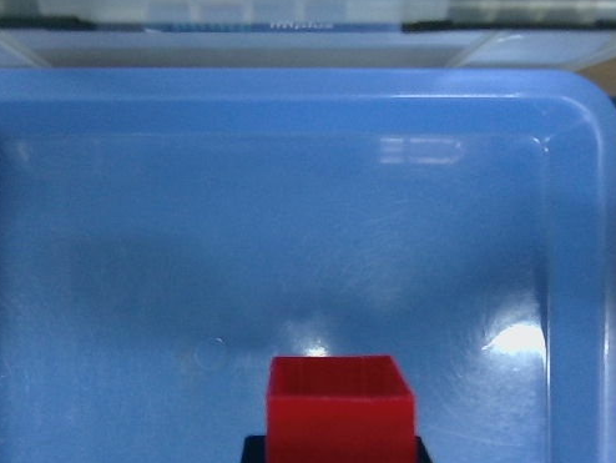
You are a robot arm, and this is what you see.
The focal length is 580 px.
* **the surface at <252, 257> camera depth:** 11 inches
* **real distance the surface at <252, 257> to the surface at <172, 105>:** 3 inches
* **distance from camera to the surface at <266, 303>:** 11 inches
* **depth at the surface at <56, 100>:** 10 inches
